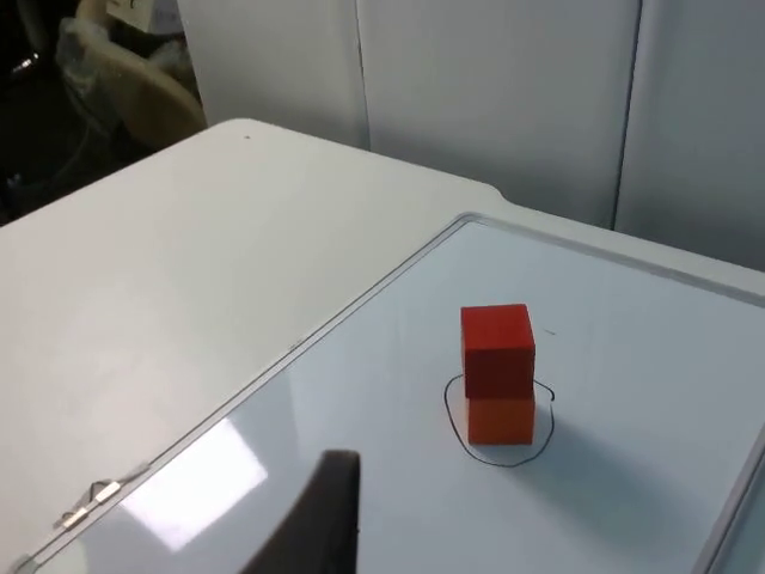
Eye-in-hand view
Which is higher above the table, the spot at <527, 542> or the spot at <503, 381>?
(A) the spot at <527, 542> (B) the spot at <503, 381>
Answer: (B) the spot at <503, 381>
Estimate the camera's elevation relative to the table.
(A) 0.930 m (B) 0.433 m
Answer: (B) 0.433 m
